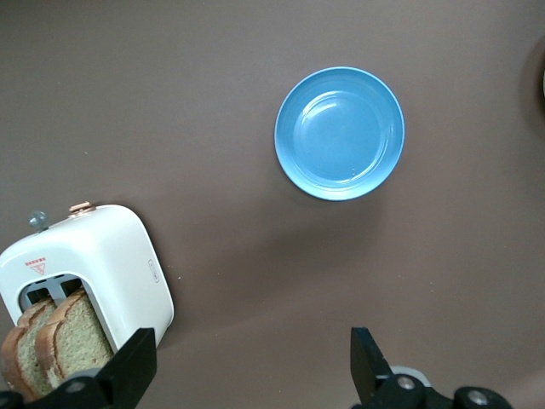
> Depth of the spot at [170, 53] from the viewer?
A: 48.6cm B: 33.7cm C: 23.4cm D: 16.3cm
A: 48.6cm
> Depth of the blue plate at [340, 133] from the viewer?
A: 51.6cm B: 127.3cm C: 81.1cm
A: 51.6cm
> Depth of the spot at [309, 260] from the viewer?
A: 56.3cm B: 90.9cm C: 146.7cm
A: 56.3cm
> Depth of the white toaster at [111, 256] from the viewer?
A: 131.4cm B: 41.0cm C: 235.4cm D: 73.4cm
B: 41.0cm
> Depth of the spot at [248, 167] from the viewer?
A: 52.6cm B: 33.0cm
A: 52.6cm
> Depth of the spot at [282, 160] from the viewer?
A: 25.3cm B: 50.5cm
B: 50.5cm
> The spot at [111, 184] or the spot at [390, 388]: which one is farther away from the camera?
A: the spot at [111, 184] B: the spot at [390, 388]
A: the spot at [111, 184]
